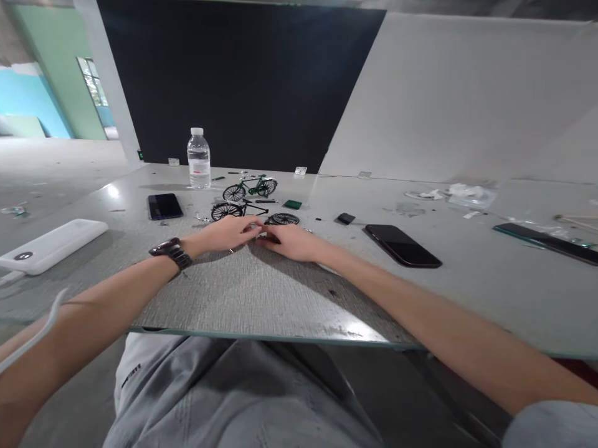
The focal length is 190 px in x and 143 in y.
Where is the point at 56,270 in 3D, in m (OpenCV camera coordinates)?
(-0.364, 0.098, 0.204)

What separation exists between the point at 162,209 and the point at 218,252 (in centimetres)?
23.5

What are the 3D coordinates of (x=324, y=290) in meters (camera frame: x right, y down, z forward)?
(0.034, 0.134, 0.323)

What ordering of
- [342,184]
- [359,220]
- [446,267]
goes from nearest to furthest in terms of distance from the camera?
[446,267] → [359,220] → [342,184]

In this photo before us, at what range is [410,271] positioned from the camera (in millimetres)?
424

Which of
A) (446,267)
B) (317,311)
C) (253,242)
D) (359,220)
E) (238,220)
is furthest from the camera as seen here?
(359,220)

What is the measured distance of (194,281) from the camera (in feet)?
0.869

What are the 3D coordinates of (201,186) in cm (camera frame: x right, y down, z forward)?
(-30.5, -16.2, 55.5)

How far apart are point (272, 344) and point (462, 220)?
682 millimetres

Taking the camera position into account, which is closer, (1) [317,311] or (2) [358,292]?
(1) [317,311]

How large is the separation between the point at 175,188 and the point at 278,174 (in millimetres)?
460

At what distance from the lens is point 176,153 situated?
0.733 m

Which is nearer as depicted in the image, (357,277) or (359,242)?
(357,277)

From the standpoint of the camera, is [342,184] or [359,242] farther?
[342,184]

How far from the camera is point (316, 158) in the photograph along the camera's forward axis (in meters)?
0.873

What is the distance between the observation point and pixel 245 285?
287 mm

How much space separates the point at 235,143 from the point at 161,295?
811 millimetres

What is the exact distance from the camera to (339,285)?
1.123ft

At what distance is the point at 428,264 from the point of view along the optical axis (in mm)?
453

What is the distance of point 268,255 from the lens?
35.8 centimetres

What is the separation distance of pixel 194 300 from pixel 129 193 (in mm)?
488

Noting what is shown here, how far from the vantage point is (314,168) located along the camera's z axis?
90.2cm

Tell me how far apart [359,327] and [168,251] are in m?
0.283
